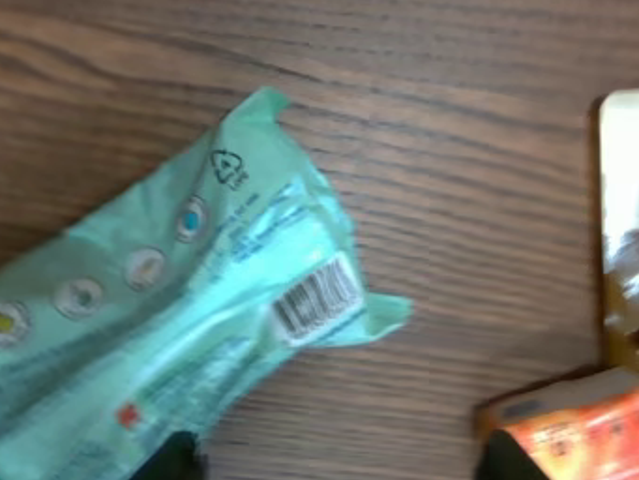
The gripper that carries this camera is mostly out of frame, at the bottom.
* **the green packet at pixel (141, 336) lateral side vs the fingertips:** Left
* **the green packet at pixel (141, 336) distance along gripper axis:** 4.9 centimeters
